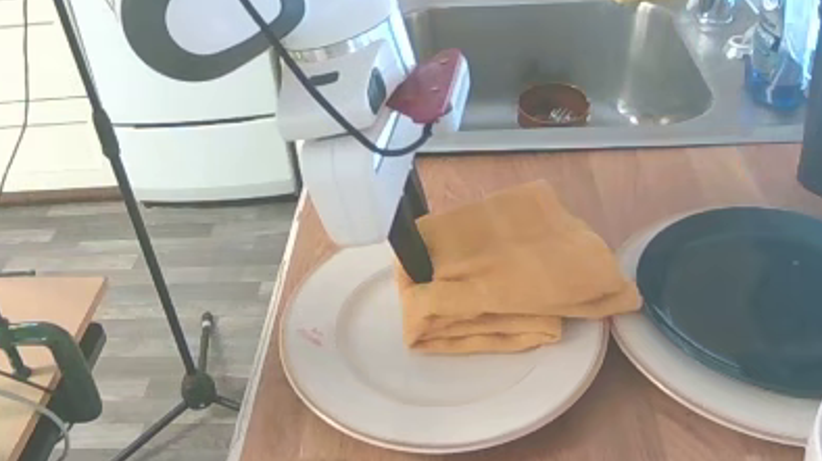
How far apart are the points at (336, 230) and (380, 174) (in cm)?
4.9
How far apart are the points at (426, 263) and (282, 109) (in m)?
0.195
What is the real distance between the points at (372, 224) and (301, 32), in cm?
13.3
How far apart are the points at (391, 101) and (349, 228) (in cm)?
9.8
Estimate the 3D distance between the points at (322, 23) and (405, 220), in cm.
17.3
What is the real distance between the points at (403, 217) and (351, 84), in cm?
14.2
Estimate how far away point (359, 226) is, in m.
0.533
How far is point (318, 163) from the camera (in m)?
0.524
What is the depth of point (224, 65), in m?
0.504
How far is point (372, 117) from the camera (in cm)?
51.6
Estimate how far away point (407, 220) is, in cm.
61.9
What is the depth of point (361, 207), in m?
0.526
